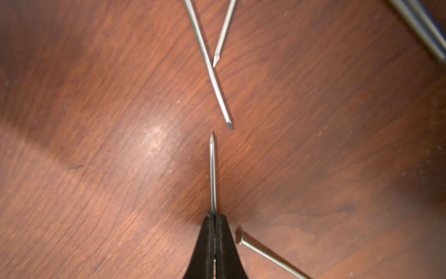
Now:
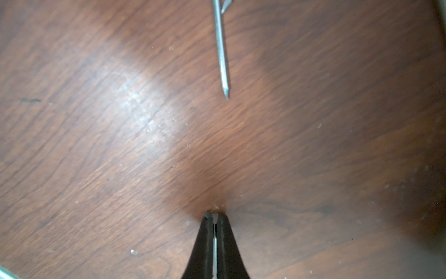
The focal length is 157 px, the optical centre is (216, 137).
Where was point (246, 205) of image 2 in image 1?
[269, 218]
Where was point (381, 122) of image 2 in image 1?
[378, 117]
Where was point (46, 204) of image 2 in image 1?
[95, 250]
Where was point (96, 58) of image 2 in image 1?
[121, 124]
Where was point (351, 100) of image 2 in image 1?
[343, 105]
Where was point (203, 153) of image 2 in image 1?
[220, 179]
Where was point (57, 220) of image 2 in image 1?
[105, 263]
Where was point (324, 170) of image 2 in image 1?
[335, 171]
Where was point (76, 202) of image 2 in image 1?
[119, 244]
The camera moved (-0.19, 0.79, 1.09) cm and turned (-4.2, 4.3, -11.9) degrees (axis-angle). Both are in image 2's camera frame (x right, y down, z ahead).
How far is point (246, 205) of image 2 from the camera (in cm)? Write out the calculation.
In image 1: (269, 218)
Lens distortion: small, but non-square pixels can throw off triangulation
Estimated depth: about 9.3 cm
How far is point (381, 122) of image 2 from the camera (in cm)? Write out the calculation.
In image 1: (378, 117)
Lens distortion: small
With the camera's turn undone = (378, 117) rotated by (4.2, -4.3, 11.9) degrees = (358, 138)
Shift in x = 358 - 381 = -23 px
Pixels from centre = 358 - 216 = 142 px
Depth = (focal length * move right - pixels from centre * move ahead) / shift = (157 * (-0.19) - 142 * 1.09) / (-23) = (-29.83 - 154.78) / (-23) = -184.61 / (-23) = 8.0 cm
